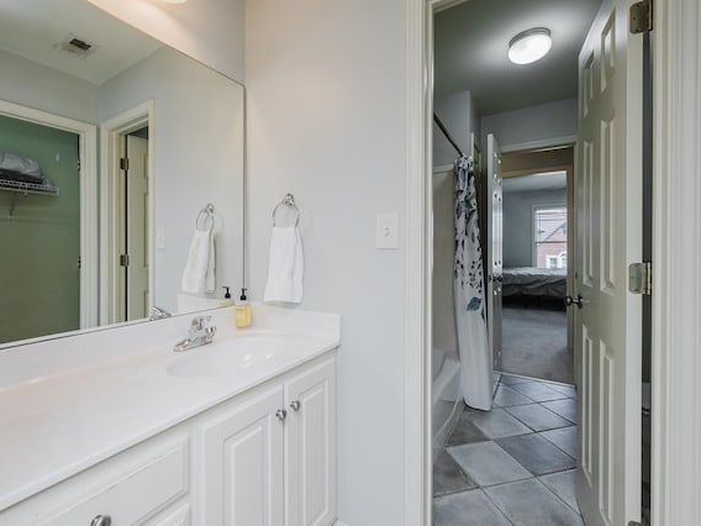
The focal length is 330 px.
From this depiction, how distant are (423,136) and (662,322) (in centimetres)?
90

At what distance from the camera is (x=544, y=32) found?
6.98ft

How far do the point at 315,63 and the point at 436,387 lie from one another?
193 cm

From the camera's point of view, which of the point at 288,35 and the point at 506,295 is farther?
the point at 506,295

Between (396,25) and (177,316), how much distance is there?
55.6 inches

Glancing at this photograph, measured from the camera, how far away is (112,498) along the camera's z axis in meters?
0.62

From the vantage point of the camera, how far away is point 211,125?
1.50 meters

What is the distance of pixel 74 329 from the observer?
1.03 metres

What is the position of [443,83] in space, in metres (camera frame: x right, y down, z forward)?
(0.79, -1.53, 2.80)

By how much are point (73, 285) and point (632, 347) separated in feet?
5.85

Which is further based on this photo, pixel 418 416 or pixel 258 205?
pixel 258 205

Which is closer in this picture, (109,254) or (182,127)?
(109,254)

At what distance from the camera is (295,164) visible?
1460 mm

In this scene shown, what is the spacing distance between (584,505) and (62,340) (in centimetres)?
213

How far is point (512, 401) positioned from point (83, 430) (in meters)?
2.80

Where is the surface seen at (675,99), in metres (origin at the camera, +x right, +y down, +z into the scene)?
(0.83, -0.42, 0.86)

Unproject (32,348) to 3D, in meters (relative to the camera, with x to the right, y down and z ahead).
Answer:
(-0.91, 0.24, 0.92)

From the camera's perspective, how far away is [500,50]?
234 centimetres

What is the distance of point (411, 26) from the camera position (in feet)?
3.89

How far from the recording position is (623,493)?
1.04 metres

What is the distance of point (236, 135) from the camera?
1.57 meters

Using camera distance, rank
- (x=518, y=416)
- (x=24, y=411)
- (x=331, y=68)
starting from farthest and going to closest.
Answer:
(x=518, y=416)
(x=331, y=68)
(x=24, y=411)

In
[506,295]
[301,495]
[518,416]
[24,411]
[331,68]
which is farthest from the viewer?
[506,295]
